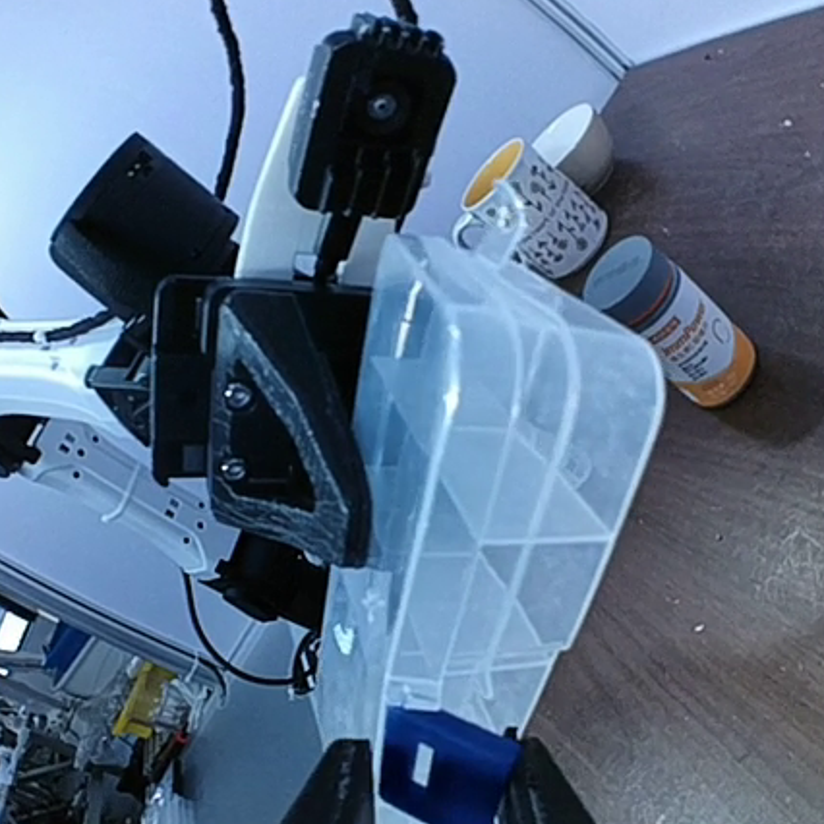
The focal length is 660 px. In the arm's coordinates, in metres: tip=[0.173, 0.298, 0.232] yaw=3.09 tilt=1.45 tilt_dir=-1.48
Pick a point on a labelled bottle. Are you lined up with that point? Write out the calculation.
Labelled bottle: pixel (637, 285)
Where the gripper would land if it went straight down: (436, 767)
Error right in the picture ≈ 0.045 m
Error up in the picture ≈ 0.259 m
Picture right, in the arm's axes = (cos(yaw), sin(yaw)) = (cos(3.09), sin(3.09)) = (-0.999, 0.052)
Picture up, in the arm's axes = (-sin(yaw), cos(yaw)) = (-0.052, -0.999)
Move = error right × picture right + error up × picture up = 0.045 × (-0.999, 0.052) + 0.259 × (-0.052, -0.999) = (-0.058, -0.256) m
Goal = tip + move = (0.173, 0.298) + (-0.058, -0.256) = (0.115, 0.042) m
Length of the move = √((-0.058)² + (-0.256)²) = 0.262 m
Lined up (within 0.02 m)? 0.262 ≥ 0.02, so no
